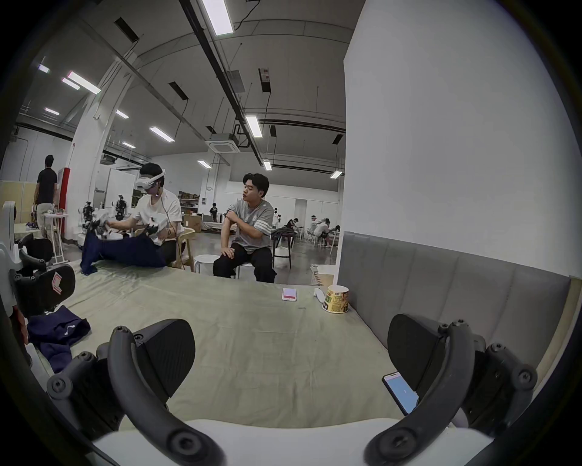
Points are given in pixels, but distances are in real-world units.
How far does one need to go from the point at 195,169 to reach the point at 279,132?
4609 millimetres

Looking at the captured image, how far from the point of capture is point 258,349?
456mm

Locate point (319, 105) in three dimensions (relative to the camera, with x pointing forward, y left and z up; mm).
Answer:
(4838, -971, 4421)

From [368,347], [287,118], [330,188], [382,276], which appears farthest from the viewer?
[330,188]

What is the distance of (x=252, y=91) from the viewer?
173.46 inches

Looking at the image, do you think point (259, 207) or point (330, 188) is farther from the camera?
point (330, 188)

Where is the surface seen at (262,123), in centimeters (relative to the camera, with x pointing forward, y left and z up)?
(433.0, 84.8, 321.8)

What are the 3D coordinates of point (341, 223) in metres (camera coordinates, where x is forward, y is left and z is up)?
(1.498, -0.447, 0.088)

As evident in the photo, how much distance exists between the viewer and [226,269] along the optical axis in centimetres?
128.0

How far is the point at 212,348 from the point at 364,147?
135.5 centimetres

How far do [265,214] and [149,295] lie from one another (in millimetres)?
1114

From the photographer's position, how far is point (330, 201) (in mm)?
7928

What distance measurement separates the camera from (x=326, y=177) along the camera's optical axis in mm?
8056

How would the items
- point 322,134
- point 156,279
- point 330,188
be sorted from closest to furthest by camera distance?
1. point 156,279
2. point 322,134
3. point 330,188

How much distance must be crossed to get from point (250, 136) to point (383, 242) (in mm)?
5838

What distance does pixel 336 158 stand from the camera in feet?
27.56

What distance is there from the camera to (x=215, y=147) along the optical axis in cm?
524.3

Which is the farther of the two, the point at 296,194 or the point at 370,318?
the point at 296,194

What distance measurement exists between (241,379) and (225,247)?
1196 millimetres

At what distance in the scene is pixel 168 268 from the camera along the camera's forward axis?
1.00m

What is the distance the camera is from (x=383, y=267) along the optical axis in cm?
58.8

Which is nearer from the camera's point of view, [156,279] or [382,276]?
[382,276]

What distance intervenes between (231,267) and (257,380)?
1088 mm
